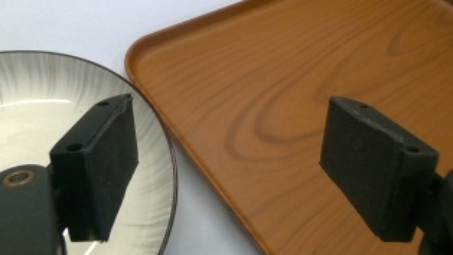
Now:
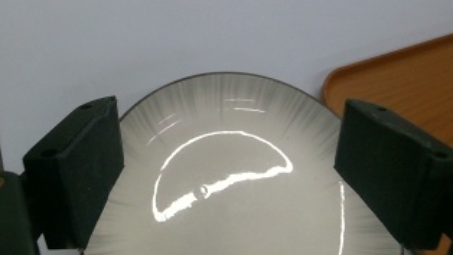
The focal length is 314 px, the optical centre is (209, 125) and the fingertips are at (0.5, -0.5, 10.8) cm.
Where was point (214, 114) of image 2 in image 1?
out of view
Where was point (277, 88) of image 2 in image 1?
[56, 61]
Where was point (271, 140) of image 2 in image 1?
[63, 116]
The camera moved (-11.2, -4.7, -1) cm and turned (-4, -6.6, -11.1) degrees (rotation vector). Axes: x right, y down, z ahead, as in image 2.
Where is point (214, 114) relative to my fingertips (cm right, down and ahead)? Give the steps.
Same point in image 1: out of view, so can't triangulate
Depth ≈ 22.1 cm
Right of the camera = (x - centre x) · depth / focal length = (214 - 209) · 22.1 / 314 = 0.4 cm
Down from the camera = (y - centre y) · depth / focal length = (114 - 125) · 22.1 / 314 = -0.8 cm
From the fingertips = (right, down, depth) - fingertips = (0.4, -0.8, 22.1) - (0.5, -0.5, 10.8) = (-0.1, -0.3, 11.3) cm
Between the fingers? no
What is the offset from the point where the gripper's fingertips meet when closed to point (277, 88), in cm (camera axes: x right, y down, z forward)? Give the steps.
Same point in image 1: (56, 61)
Lens distortion: small
Corrected for the turn = (56, 61) rotated by (4, 6.6, 11.1) degrees = (112, 17)
Disparity in x = 112 - 277 = -165 px
Pixels from centre = 112 - 209 = -97 px
Depth = (focal length · move right - pixels from centre · move ahead) / disparity = (314 · (-11.2) - (-97) · (-1)) / (-165) = (-3516.8 - 97) / (-165) = -3613.8 / (-165) = 21.9 cm
Right of the camera = (x - centre x) · depth / focal length = (277 - 209) · 21.9 / 314 = 4.7 cm
Down from the camera = (y - centre y) · depth / focal length = (88 - 125) · 21.9 / 314 = -2.6 cm
From the fingertips = (right, down, depth) - fingertips = (4.7, -2.6, 21.9) - (0.5, -0.5, 10.8) = (4.2, -2.1, 11.1) cm
Between the fingers? no
